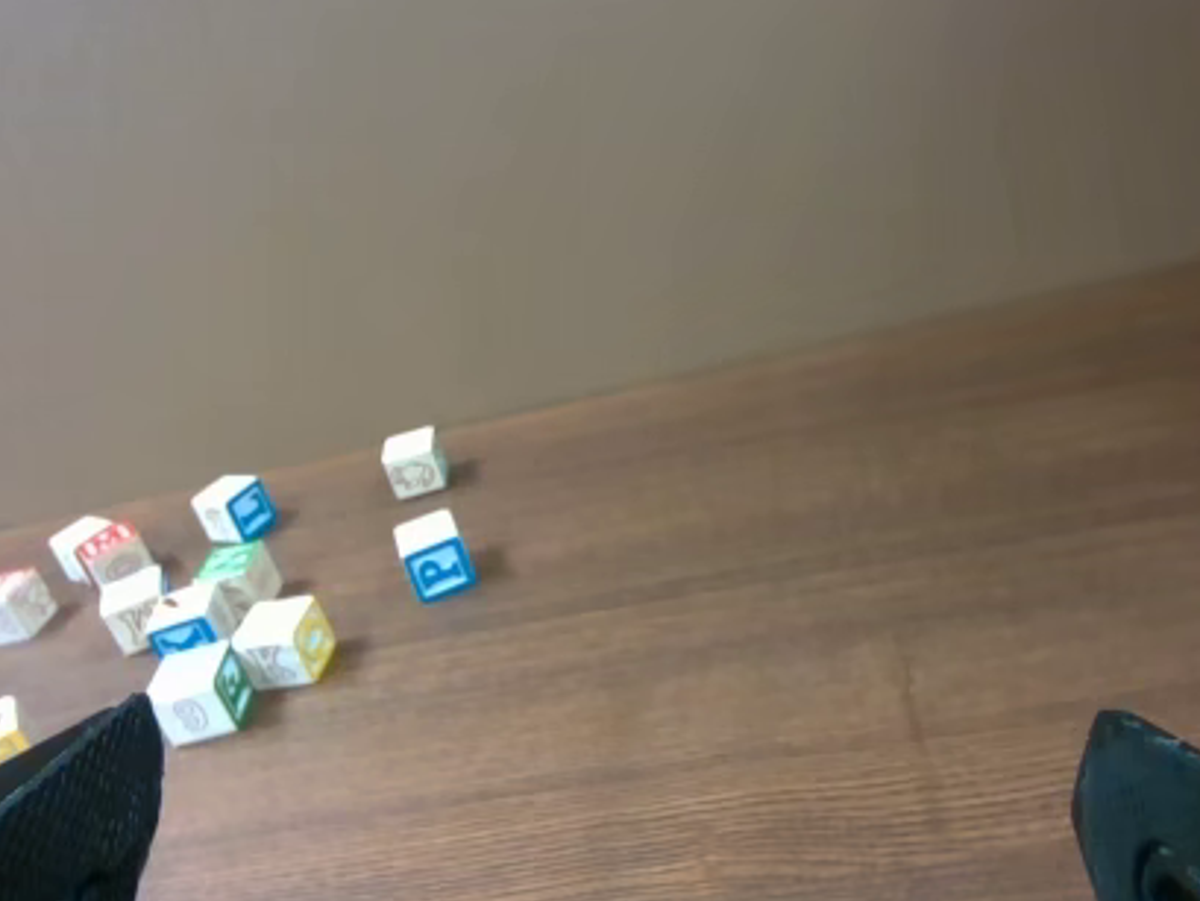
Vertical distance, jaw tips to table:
18.5 centimeters
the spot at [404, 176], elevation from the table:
17.1 centimeters
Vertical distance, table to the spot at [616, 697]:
0.0 centimeters
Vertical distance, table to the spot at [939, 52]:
16.5 centimeters
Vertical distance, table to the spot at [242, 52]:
26.2 centimeters
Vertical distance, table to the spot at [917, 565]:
0.0 centimeters
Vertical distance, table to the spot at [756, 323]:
2.5 centimeters
